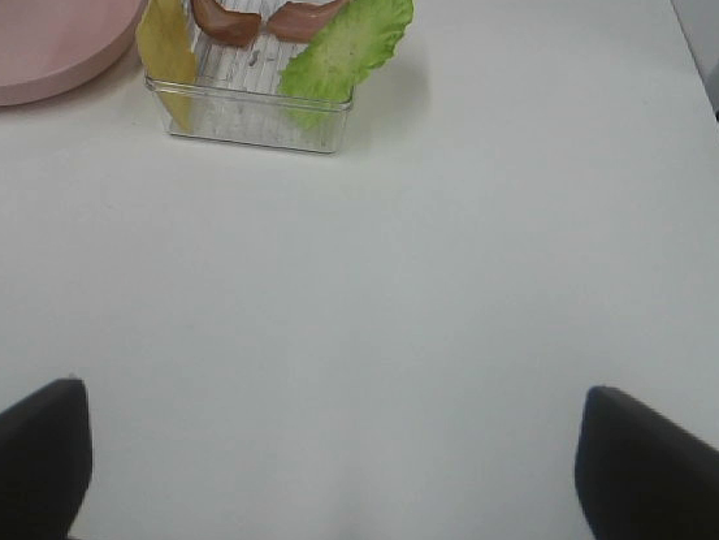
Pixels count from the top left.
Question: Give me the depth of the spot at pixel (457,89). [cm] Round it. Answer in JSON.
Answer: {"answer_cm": 50}

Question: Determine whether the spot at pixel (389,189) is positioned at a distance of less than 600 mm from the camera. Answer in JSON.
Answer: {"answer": true}

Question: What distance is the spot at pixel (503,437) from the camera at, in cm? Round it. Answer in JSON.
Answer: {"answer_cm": 34}

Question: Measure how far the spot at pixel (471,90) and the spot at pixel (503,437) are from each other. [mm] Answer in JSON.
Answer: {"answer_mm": 271}

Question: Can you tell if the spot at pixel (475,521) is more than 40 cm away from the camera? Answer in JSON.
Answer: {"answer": false}

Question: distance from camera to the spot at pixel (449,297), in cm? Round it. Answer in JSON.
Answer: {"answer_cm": 39}

